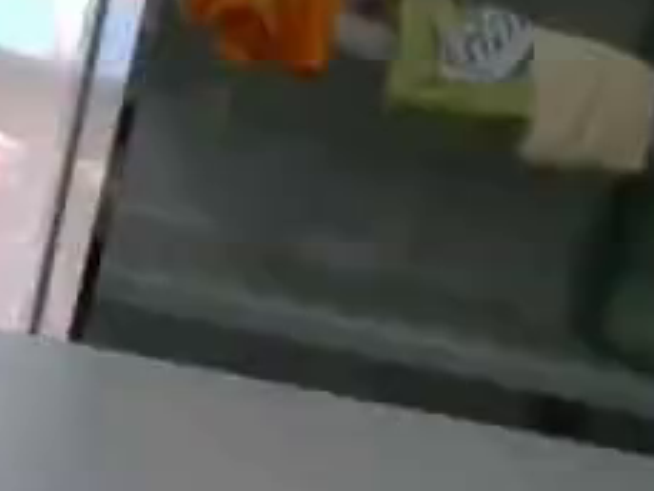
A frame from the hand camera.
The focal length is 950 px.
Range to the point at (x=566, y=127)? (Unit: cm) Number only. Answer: 127.9
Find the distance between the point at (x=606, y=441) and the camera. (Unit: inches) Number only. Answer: 64.0
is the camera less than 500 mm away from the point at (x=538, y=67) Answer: No.
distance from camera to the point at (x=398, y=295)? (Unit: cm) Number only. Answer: 150.9
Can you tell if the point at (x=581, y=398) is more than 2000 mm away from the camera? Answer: No.
